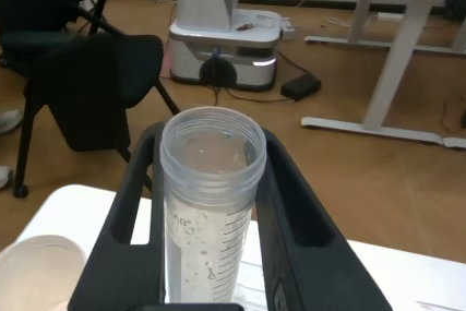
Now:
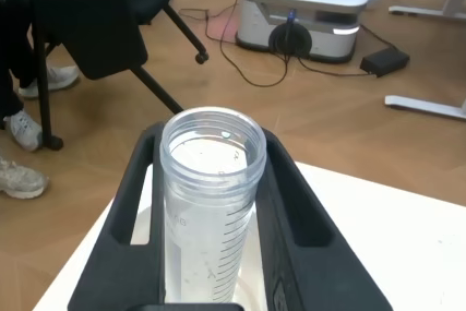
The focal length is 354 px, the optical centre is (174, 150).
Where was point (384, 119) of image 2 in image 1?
[303, 139]
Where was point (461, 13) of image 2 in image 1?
[362, 40]
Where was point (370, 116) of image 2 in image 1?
[289, 137]
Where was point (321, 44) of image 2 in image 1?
[244, 75]
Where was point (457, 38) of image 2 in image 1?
[360, 62]
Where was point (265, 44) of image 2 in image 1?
[196, 77]
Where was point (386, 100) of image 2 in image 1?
[303, 122]
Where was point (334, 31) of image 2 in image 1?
[254, 63]
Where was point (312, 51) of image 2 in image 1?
[238, 82]
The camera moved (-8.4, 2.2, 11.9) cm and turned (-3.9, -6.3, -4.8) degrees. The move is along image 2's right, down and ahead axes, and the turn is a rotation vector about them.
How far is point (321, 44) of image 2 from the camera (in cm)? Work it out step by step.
Match in image 1: (244, 75)
Lens distortion: small
With the camera's turn undone = (244, 75) rotated by (3.9, 6.3, 4.8) degrees = (294, 55)
Parallax in x = 294 - 321 = -27 px
Pixels from centre = 294 - 174 = 120 px
Depth = (focal length * move right - pixels from centre * move ahead) / parallax = (354 * (-8.4) - 120 * 11.9) / (-27) = (-2973.6 - 1428) / (-27) = -4401.6 / (-27) = 163.0 cm
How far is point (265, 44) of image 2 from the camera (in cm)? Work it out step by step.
Match in image 1: (196, 77)
Lens distortion: small
With the camera's turn undone = (196, 77) rotated by (3.9, 6.3, 4.8) degrees = (243, 54)
Parallax in x = 243 - 265 = -22 px
Pixels from centre = 243 - 174 = 69 px
Depth = (focal length * move right - pixels from centre * move ahead) / parallax = (354 * (-8.4) - 69 * 11.9) / (-22) = (-2973.6 - 821.1) / (-22) = -3794.7 / (-22) = 172.5 cm
